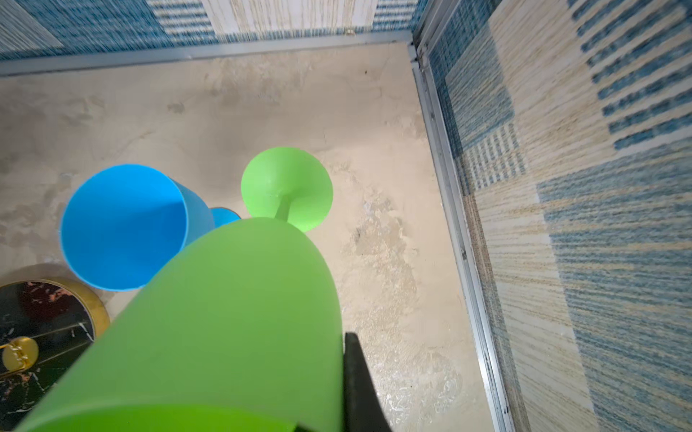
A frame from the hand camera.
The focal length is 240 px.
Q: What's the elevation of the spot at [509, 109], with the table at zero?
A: 9.0 centimeters
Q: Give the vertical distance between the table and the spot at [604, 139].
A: 17.5 centimeters
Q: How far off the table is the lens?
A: 35.4 centimeters
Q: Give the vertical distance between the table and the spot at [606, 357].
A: 12.4 centimeters
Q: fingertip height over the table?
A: 25.4 centimeters
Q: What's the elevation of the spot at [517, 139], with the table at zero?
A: 9.0 centimeters
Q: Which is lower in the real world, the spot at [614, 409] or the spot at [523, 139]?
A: the spot at [523, 139]
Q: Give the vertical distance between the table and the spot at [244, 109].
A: 0.0 centimeters
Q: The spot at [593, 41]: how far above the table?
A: 18.8 centimeters
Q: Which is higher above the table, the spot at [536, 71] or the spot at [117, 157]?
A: the spot at [536, 71]
